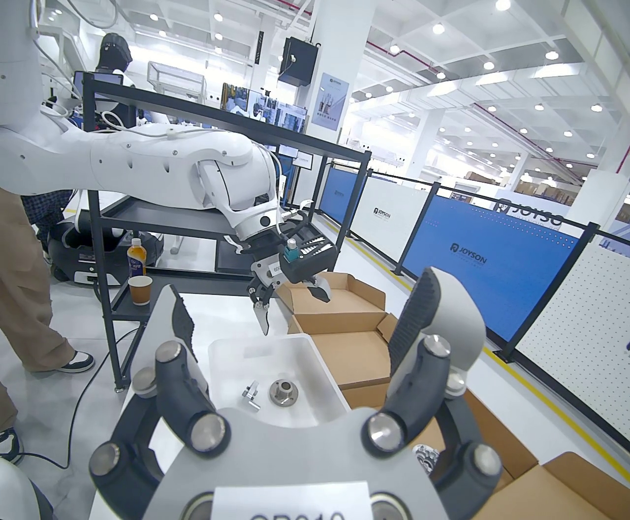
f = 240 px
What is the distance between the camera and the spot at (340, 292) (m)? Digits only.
0.833

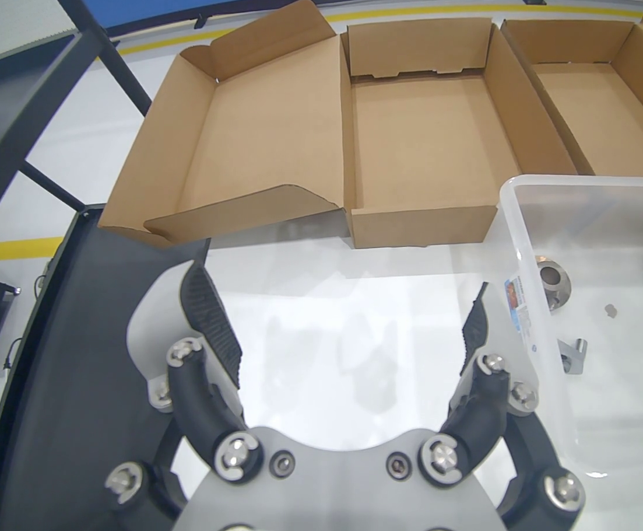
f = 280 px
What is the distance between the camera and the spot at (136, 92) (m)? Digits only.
0.378

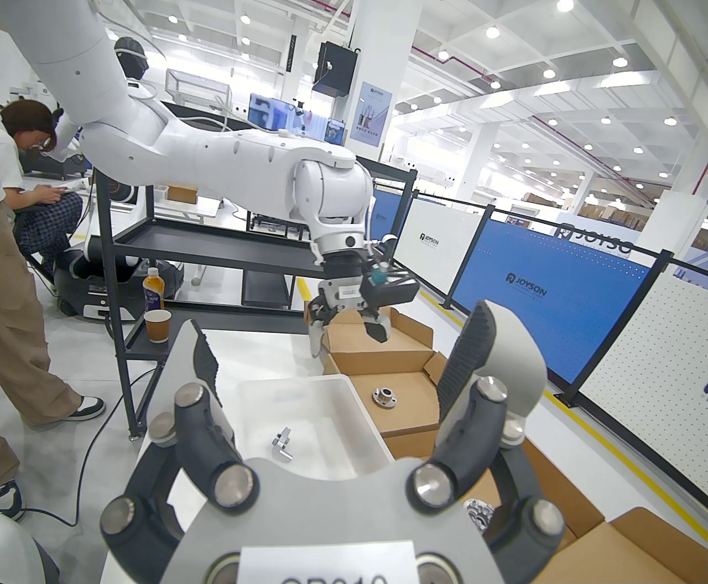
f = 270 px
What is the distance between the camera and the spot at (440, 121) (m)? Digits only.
5.372

